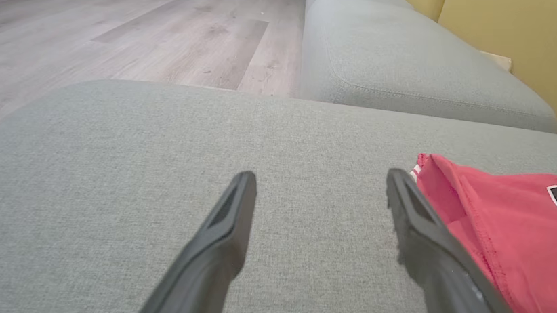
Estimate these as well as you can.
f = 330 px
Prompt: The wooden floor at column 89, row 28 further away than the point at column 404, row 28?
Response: Yes.

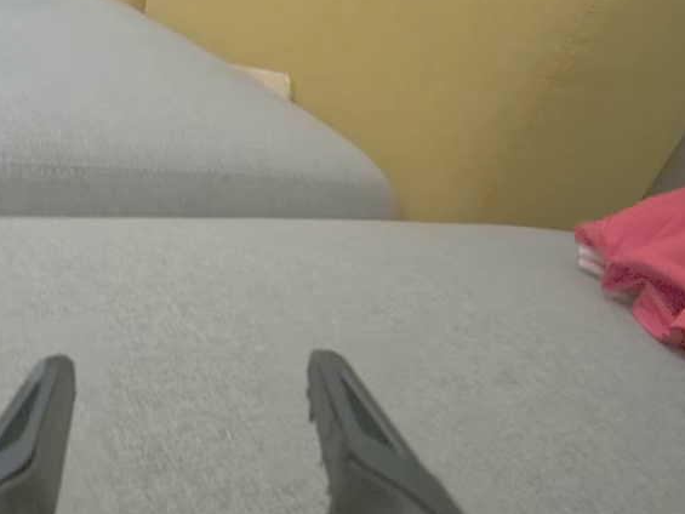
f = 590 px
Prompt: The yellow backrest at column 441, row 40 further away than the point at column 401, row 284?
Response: Yes.

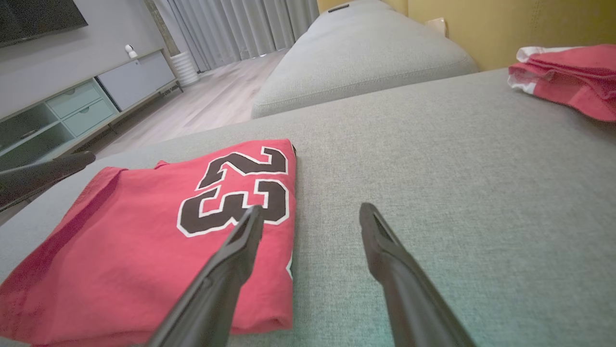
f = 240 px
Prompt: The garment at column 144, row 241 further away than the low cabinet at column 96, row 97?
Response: No.

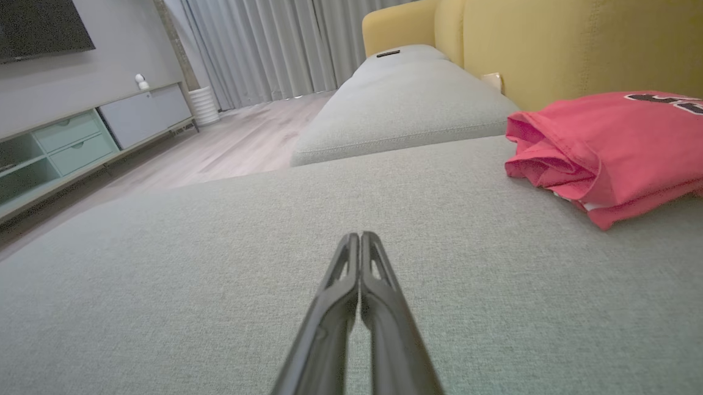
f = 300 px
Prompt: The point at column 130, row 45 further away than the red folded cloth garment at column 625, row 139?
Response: Yes.

